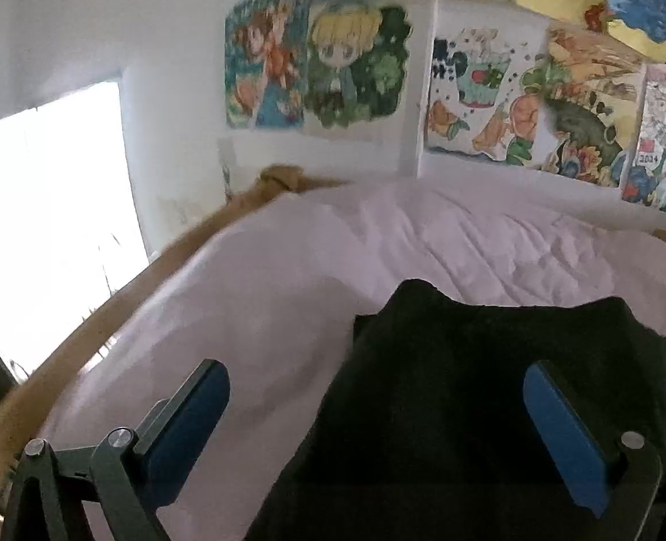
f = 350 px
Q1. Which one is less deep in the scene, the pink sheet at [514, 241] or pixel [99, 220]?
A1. the pink sheet at [514, 241]

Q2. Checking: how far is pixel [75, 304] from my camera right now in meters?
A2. 1.177 meters

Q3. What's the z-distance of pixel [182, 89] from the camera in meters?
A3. 0.905 meters

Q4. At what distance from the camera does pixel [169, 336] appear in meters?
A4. 0.341 meters

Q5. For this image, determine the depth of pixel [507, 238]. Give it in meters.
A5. 0.616 meters

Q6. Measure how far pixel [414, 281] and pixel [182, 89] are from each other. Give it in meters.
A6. 0.955 meters

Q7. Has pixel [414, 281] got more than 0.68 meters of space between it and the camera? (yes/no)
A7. no

